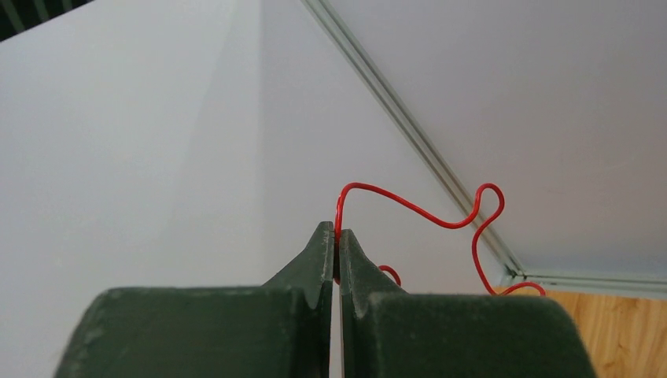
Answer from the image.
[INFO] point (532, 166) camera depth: 25.4 inches
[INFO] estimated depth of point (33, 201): 16.0 inches
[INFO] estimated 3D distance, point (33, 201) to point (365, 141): 20.7 inches
